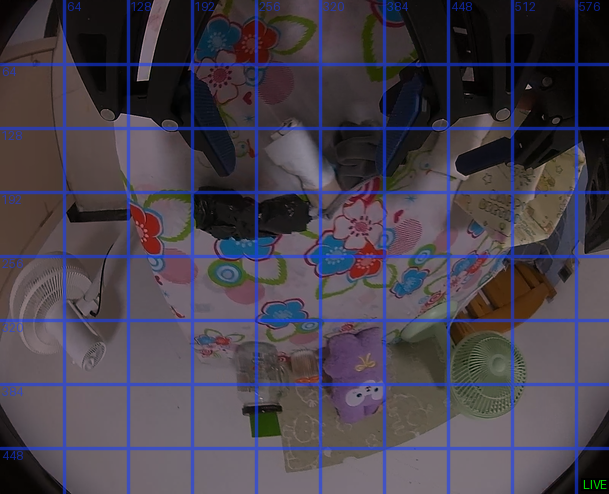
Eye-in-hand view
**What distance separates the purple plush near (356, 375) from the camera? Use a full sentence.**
In this image, the depth of the purple plush near (356, 375) is roughly 15.6 inches.

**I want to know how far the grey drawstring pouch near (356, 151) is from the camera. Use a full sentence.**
Relative to the camera, the grey drawstring pouch near (356, 151) sits at a depth of 6.8 inches.

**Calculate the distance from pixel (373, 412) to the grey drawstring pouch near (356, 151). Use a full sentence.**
Pixel (373, 412) and the grey drawstring pouch near (356, 151) sit about 21.0 inches from each other.

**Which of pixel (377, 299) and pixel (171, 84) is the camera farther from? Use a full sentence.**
Comparing pixel (377, 299) with pixel (171, 84), the object at greater depth is pixel (377, 299).

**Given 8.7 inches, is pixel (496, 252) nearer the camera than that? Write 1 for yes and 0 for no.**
0

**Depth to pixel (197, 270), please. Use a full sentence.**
From the viewpoint of this photo, pixel (197, 270) is 10.4 inches away.

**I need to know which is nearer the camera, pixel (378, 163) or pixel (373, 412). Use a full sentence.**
Of pixel (378, 163) and pixel (373, 412), the lower depth value goes to pixel (378, 163).

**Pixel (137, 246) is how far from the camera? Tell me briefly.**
The camera is separated from pixel (137, 246) by 28.0 inches.

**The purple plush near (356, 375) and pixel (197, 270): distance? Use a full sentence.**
Going straight from the purple plush near (356, 375) to pixel (197, 270) covers 14.1 inches.

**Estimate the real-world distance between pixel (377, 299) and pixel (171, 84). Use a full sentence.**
The direct distance between pixel (377, 299) and pixel (171, 84) works out to 15.9 inches.

